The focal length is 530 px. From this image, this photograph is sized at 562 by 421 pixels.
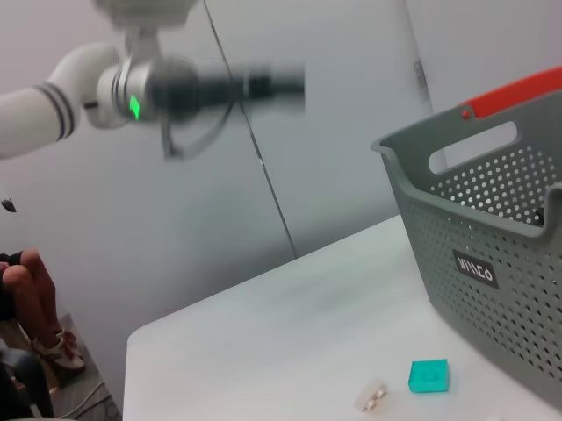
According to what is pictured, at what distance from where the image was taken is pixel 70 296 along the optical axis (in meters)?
0.931

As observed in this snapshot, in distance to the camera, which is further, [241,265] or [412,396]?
[241,265]

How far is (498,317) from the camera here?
430 millimetres

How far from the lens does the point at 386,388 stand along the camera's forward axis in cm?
50.4

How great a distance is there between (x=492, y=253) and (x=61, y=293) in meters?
0.767

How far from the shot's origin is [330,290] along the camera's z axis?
733mm

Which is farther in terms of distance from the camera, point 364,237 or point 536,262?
point 364,237

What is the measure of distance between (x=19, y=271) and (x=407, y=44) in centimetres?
184.1

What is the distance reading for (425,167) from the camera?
59.6 cm

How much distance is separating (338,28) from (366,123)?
0.162m

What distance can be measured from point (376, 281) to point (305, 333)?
13.0cm

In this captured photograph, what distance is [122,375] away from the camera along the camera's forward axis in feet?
3.224

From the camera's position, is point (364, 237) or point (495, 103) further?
point (364, 237)

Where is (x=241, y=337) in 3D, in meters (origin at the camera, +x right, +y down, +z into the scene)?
(-0.059, 0.164, 0.700)

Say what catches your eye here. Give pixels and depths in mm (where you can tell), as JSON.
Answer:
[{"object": "teal block", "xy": [429, 376], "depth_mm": 484}, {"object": "clear block", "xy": [373, 396]}]

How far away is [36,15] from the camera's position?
792 millimetres

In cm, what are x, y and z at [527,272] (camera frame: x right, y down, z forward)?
(16.3, 4.0, 36.3)

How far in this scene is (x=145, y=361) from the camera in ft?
2.407
